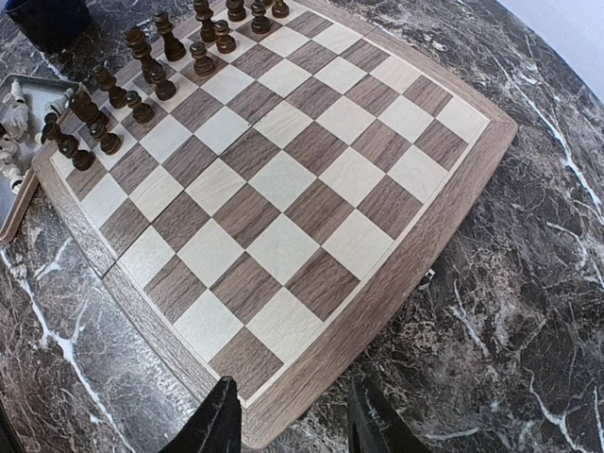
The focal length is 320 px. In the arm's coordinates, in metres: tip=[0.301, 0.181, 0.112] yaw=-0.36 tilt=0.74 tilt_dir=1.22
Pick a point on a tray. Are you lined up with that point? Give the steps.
Tray: pixel (41, 92)
Where the gripper would land if lowered vertically: (295, 363)
Gap right in the image: about -0.285 m
Gap up in the image: about 0.245 m
Image right, in the arm's axes = (cos(yaw), sin(yaw)) = (cos(-0.36), sin(-0.36)) = (0.936, -0.352)
Image up, in the arm's axes = (-sin(yaw), cos(yaw)) = (0.352, 0.936)
Move = gap right * image right + gap up * image up = -0.285 * (0.936, -0.352) + 0.245 * (0.352, 0.936) = (-0.181, 0.330) m
Target = tip + move = (0.301, 0.181) + (-0.181, 0.330) = (0.120, 0.511) m
Distance to move = sqrt((-0.181)^2 + 0.330^2) = 0.376 m
Lined up (within 0.02 m)? 0.376 >= 0.02, so no
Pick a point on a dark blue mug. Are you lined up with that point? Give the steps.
Dark blue mug: pixel (51, 23)
Where the gripper would land if lowered vertically: (295, 363)
Gap right in the image: about -0.276 m
Gap up in the image: about 0.317 m
Image right, in the arm's axes = (cos(yaw), sin(yaw)) = (cos(-0.36), sin(-0.36)) = (0.936, -0.352)
Image up, in the arm's axes = (-sin(yaw), cos(yaw)) = (0.352, 0.936)
Move = gap right * image right + gap up * image up = -0.276 * (0.936, -0.352) + 0.317 * (0.352, 0.936) = (-0.147, 0.394) m
Target = tip + move = (0.301, 0.181) + (-0.147, 0.394) = (0.154, 0.575) m
Distance to move = sqrt((-0.147)^2 + 0.394^2) = 0.421 m
Lined up (within 0.02 m)? 0.421 >= 0.02, so no
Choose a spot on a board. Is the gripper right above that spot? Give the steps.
Board: pixel (260, 224)
Where the gripper would land if lowered vertically: (295, 363)
Gap right in the image: about -0.020 m
Gap up in the image: about 0.079 m
Image right, in the arm's axes = (cos(yaw), sin(yaw)) = (cos(-0.36), sin(-0.36)) = (0.936, -0.352)
Image up, in the arm's axes = (-sin(yaw), cos(yaw)) = (0.352, 0.936)
Move = gap right * image right + gap up * image up = -0.020 * (0.936, -0.352) + 0.079 * (0.352, 0.936) = (0.009, 0.081) m
Target = tip + move = (0.301, 0.181) + (0.009, 0.081) = (0.310, 0.262) m
Distance to move = sqrt(0.009^2 + 0.081^2) = 0.081 m
Lined up (within 0.02 m)? 0.081 >= 0.02, so no
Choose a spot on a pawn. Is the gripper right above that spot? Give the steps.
Pawn: pixel (143, 112)
Where the gripper would land if lowered vertically: (295, 363)
Gap right in the image: about -0.109 m
Gap up in the image: about 0.162 m
Image right, in the arm's axes = (cos(yaw), sin(yaw)) = (cos(-0.36), sin(-0.36)) = (0.936, -0.352)
Image up, in the arm's axes = (-sin(yaw), cos(yaw)) = (0.352, 0.936)
Move = gap right * image right + gap up * image up = -0.109 * (0.936, -0.352) + 0.162 * (0.352, 0.936) = (-0.045, 0.190) m
Target = tip + move = (0.301, 0.181) + (-0.045, 0.190) = (0.256, 0.371) m
Distance to move = sqrt((-0.045)^2 + 0.190^2) = 0.195 m
Lined up (within 0.02 m)? 0.195 >= 0.02, so no
